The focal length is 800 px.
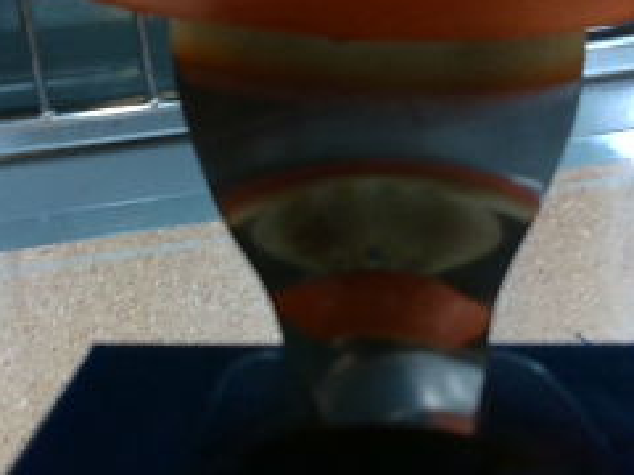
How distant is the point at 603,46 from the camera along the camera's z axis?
201 millimetres

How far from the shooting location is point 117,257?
0.889 feet

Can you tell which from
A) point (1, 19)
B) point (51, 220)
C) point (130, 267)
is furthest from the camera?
point (130, 267)

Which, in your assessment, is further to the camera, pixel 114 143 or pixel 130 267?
pixel 130 267

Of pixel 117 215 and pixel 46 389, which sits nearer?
pixel 117 215

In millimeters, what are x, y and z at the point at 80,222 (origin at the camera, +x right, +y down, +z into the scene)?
(-59, -4, 202)

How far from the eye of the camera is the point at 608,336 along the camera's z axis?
0.305 metres

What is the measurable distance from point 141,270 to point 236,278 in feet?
0.106

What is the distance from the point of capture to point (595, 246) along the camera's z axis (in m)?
0.299

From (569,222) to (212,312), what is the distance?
13.3 centimetres

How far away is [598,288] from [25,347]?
20.5 cm

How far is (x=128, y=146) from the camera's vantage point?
0.196m

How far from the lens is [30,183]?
19.5 cm

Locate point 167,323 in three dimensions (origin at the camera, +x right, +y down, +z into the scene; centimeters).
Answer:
(-5.2, 3.0, 27.7)

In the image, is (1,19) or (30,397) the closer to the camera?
(1,19)

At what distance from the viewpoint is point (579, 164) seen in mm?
229

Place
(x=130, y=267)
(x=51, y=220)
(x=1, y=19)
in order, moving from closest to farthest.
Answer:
(x=1, y=19)
(x=51, y=220)
(x=130, y=267)

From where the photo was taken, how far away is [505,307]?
297 mm

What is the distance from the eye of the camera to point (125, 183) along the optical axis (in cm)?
20.0

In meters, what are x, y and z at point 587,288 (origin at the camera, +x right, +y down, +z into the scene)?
(0.100, 0.019, 0.301)

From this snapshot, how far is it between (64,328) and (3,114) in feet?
0.367

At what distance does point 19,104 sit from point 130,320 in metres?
0.113

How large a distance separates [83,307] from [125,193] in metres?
0.084
